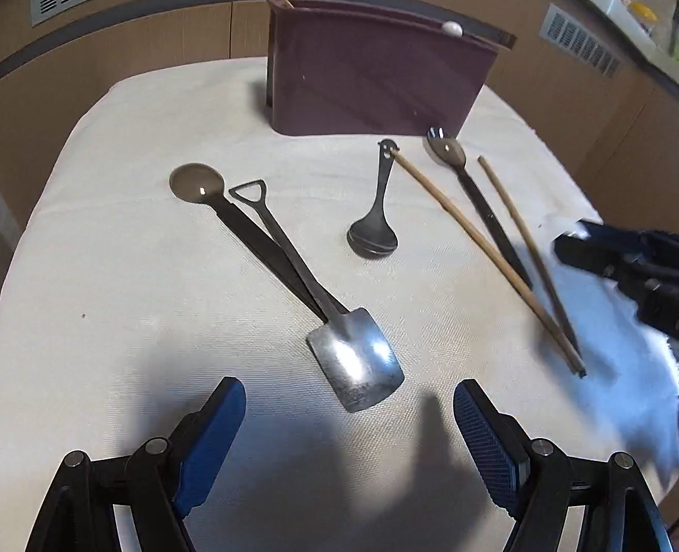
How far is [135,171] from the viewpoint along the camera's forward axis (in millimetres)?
189

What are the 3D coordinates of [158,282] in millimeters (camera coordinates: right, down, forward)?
(-92, 2, 144)

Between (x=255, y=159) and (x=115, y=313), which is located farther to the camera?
(x=255, y=159)

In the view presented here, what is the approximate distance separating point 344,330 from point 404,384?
1.44 inches

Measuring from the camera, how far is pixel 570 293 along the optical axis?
18.5cm

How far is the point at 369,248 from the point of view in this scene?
0.174 metres

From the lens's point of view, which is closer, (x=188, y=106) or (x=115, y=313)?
(x=115, y=313)

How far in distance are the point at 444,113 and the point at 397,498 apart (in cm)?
28.3

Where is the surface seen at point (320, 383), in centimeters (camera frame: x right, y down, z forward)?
(-0.8, 4.5, 12.9)

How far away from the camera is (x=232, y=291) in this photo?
0.484 ft

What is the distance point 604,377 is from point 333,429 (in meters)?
0.182

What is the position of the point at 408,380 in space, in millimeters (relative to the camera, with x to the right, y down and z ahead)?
(31, 47, 135)

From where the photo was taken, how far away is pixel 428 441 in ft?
0.390

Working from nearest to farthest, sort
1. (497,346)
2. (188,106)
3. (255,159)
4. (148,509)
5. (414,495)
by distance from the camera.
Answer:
(148,509), (414,495), (497,346), (255,159), (188,106)

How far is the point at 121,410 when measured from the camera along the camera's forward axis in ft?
0.343

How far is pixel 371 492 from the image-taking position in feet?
0.340

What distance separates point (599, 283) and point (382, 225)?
0.636 ft

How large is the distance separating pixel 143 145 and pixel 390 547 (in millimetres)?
304

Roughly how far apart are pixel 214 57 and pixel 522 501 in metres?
0.502

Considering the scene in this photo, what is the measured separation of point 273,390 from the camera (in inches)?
4.87

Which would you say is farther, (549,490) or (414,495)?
(414,495)

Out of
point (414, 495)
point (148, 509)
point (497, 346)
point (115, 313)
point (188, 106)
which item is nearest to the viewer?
point (148, 509)

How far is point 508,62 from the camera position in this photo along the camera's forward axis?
0.401 m
